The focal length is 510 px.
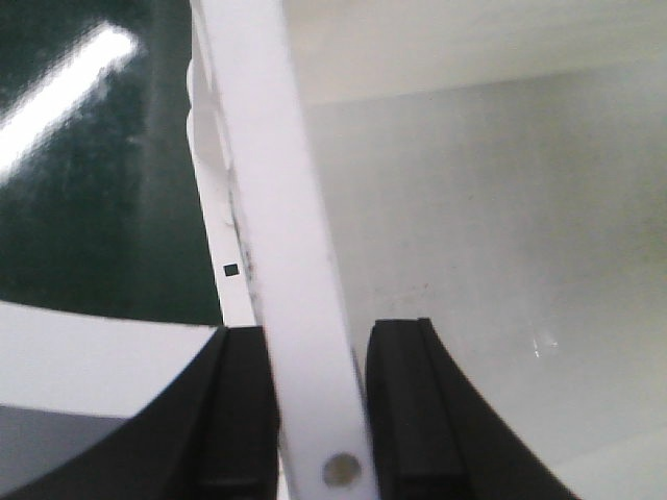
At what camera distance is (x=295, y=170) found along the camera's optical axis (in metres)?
0.10

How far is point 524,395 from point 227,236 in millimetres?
228

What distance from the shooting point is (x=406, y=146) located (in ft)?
1.14

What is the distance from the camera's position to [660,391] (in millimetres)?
347

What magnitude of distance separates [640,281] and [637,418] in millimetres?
95

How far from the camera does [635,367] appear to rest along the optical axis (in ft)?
1.16

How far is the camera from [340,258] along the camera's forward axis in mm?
333

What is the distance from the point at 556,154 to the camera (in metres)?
0.37

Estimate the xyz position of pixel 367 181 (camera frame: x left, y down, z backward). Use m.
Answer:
(-0.031, -0.031, -0.341)

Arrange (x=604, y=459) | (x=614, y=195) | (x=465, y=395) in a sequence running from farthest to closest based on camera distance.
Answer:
(x=614, y=195)
(x=604, y=459)
(x=465, y=395)

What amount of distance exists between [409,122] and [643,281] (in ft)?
0.68

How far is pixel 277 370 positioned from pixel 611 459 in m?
0.32

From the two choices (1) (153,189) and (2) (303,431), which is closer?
(2) (303,431)

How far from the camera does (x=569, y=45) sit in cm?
32.9

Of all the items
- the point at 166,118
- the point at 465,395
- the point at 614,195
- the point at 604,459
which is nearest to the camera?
the point at 465,395

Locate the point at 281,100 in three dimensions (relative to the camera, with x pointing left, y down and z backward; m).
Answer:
(0.008, -0.025, -0.101)

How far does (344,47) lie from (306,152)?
17.6 centimetres

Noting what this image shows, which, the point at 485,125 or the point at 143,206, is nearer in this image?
the point at 485,125

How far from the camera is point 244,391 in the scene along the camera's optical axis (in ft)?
0.29

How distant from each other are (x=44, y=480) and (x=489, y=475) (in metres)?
0.06

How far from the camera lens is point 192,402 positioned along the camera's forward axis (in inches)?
3.27

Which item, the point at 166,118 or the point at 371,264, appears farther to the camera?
the point at 166,118

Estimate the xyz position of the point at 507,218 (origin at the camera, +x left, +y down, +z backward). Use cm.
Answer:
(-12.9, -0.7, -35.6)
